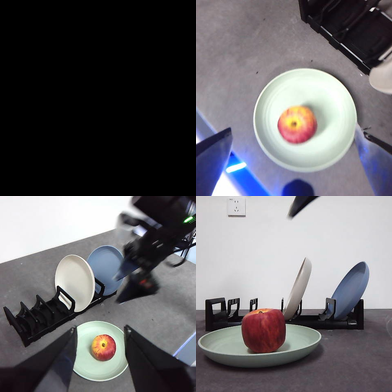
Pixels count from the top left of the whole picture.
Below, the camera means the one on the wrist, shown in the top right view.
- will need to grip the plate at (332, 102), how wide is it
Roughly is fine.
- 20 cm.
- camera to the plate at (332, 102) distance pls
Roughly is fine.
- 37 cm.
- How far does the apple at (297, 125) lie from the point of view of this shot? Roughly is fine.
- 31 cm.
